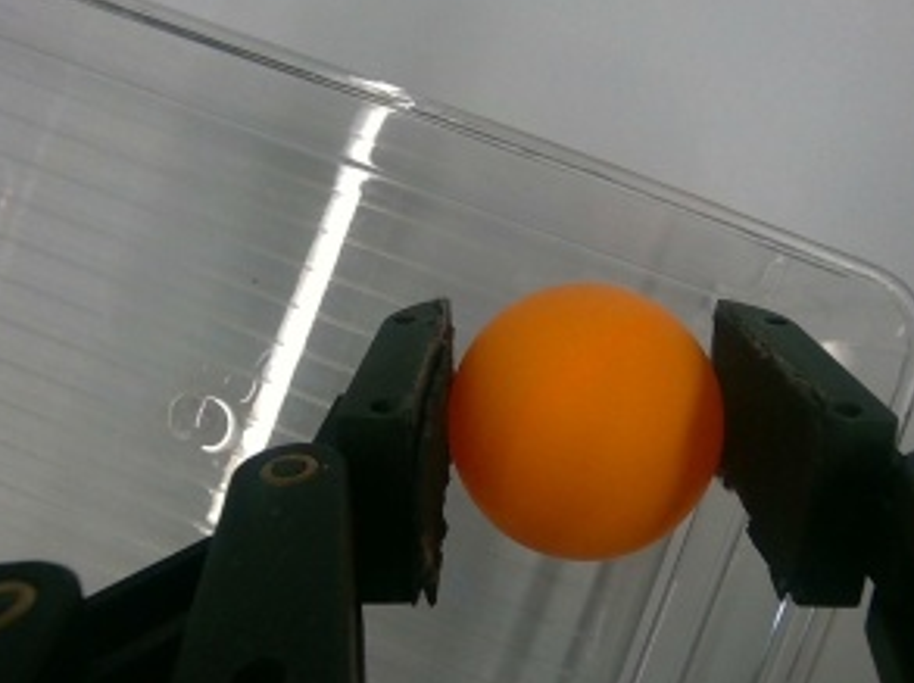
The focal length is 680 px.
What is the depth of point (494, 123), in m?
0.179
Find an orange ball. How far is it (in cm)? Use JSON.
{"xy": [584, 394], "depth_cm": 7.8}
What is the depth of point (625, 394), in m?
0.079
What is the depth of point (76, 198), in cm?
18.7
